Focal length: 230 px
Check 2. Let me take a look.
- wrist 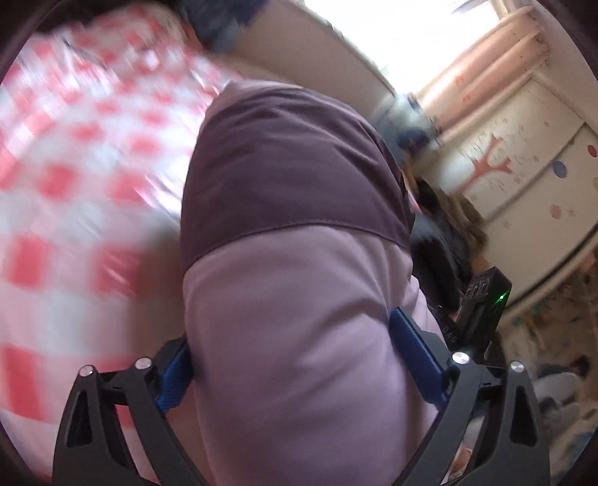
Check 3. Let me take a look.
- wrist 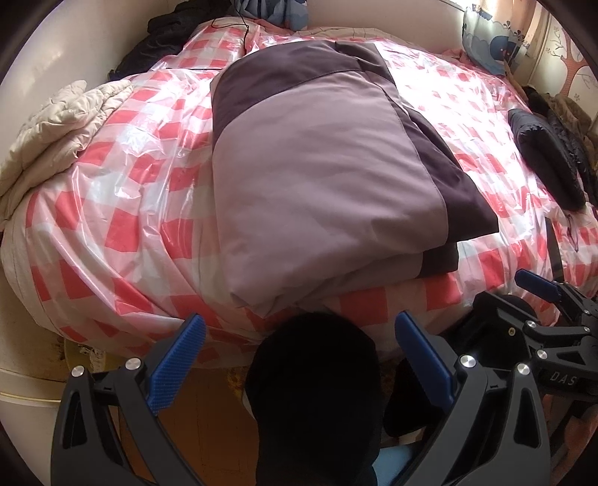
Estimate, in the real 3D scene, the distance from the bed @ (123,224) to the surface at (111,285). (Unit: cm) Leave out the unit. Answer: 8.3
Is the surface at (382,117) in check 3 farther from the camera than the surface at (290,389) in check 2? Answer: Yep.
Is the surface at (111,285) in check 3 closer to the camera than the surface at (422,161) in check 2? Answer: Yep.
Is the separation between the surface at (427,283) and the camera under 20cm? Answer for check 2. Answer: Nope.
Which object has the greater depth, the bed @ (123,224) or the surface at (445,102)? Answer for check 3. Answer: surface at (445,102)
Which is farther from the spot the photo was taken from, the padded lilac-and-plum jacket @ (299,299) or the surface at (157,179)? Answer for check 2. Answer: surface at (157,179)
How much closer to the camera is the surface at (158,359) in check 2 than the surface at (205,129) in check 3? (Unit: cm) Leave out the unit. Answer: 31.8
